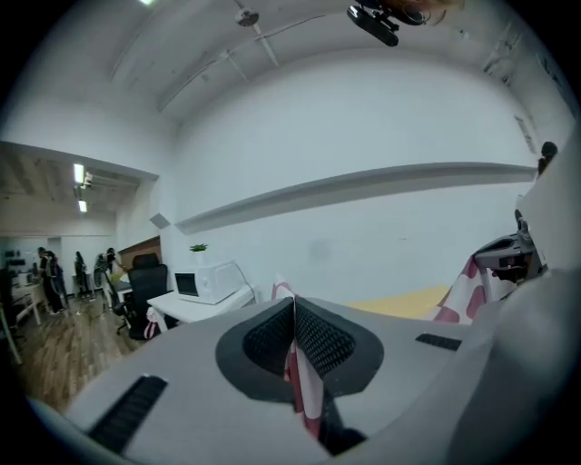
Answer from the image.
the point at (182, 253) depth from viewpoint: 143.3 cm
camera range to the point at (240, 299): 86.2 cm
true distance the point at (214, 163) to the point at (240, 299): 127.9 cm
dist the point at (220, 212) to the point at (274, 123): 98.7 cm
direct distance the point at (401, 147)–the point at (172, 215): 233.0 cm
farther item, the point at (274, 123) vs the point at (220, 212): the point at (220, 212)
